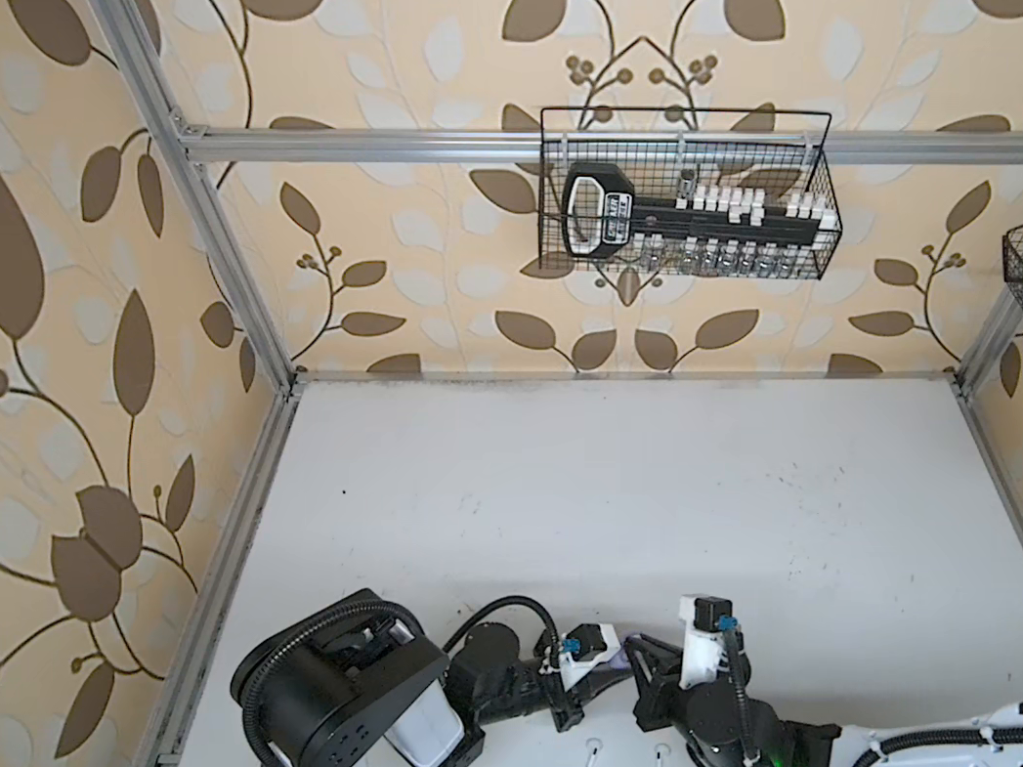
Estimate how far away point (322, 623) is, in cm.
53.4
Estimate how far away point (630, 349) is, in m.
1.23
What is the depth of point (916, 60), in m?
0.86
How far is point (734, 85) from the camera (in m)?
0.88
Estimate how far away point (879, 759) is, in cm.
56.7
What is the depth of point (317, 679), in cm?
49.6
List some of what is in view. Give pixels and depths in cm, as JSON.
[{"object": "black tool with white pieces", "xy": [604, 212], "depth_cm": 84.7}]
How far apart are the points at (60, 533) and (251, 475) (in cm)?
41.2
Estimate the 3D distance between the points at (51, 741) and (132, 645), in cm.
13.9
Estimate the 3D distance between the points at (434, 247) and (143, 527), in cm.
54.2
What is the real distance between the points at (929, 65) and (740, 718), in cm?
79.4
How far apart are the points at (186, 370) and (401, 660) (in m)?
0.67
